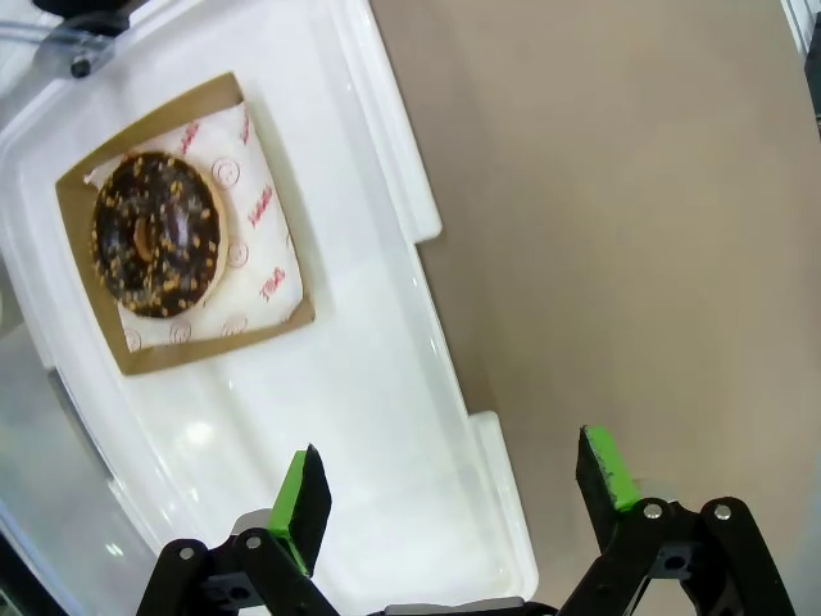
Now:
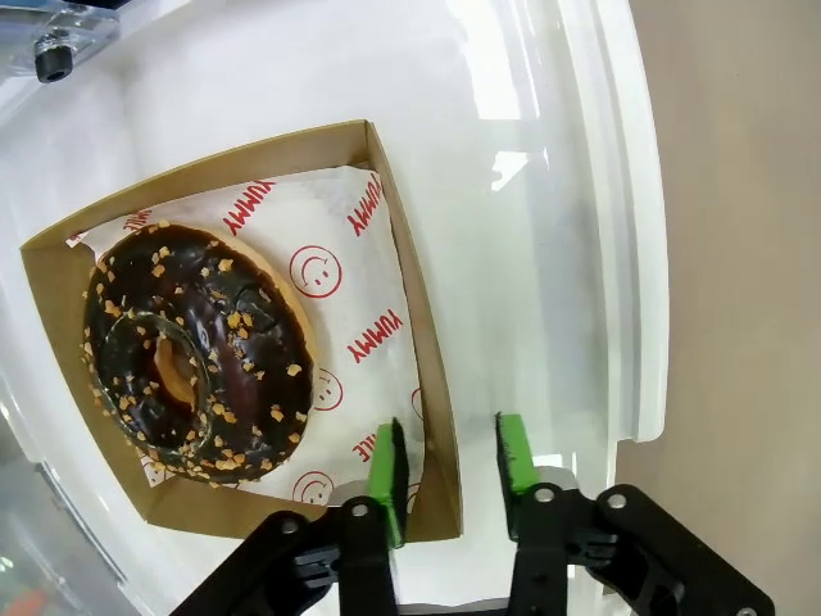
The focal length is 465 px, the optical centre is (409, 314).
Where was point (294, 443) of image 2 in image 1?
[210, 267]
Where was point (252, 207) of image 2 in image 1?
[190, 140]
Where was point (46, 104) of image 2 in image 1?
[73, 102]
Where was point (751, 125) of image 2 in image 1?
[487, 32]
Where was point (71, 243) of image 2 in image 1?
[87, 179]
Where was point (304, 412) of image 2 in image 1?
[214, 242]
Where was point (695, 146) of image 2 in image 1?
[445, 55]
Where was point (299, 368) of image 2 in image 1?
[209, 212]
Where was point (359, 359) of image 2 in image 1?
[255, 225]
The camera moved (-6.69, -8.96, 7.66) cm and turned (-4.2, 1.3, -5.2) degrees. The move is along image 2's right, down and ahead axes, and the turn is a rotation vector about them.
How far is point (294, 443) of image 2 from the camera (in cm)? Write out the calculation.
In image 1: (210, 267)
Lens distortion: too large to triangulate
Estimated depth ≈ 14.0 cm
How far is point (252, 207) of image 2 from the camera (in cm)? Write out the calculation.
In image 1: (190, 140)
Lens distortion: too large to triangulate
Estimated depth ≈ 14.0 cm
